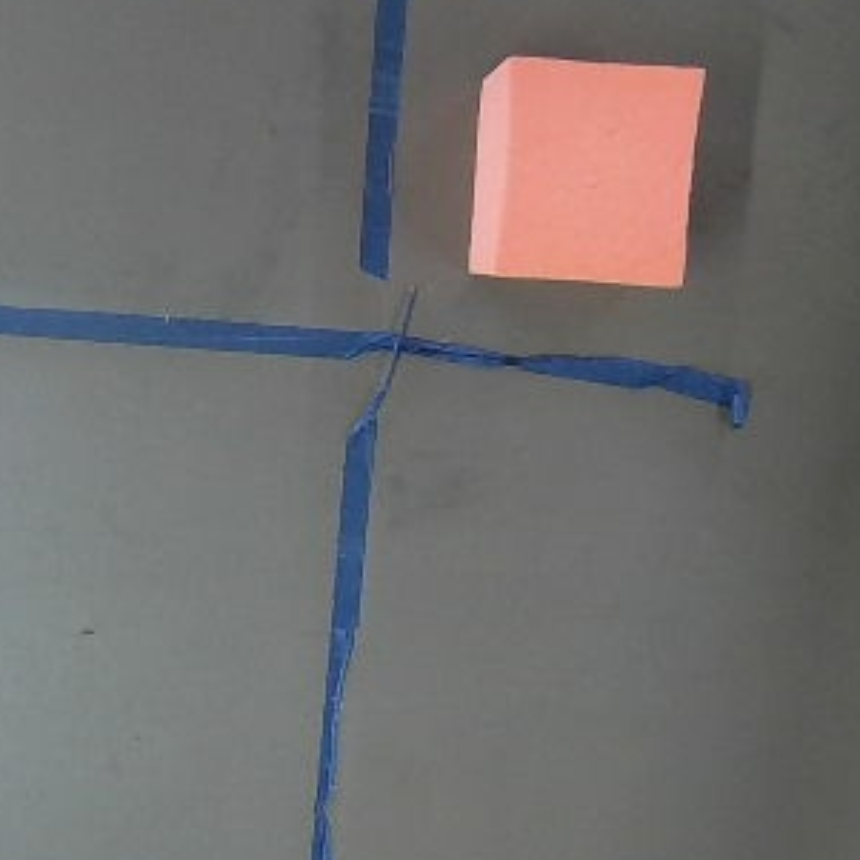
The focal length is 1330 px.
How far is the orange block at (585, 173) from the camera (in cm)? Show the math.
True size ≈ 6.0 cm
Endpoints: (578, 278), (593, 64)
Size in pixels = √((593 - 578)² + (278 - 64)²) = 215 px
Distance = focal length · true size / size in pixels = 1330 · 6.0 / 215 = 37.1 cm
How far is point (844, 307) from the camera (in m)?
0.457
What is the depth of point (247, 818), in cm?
50.1
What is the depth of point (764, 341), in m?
0.460
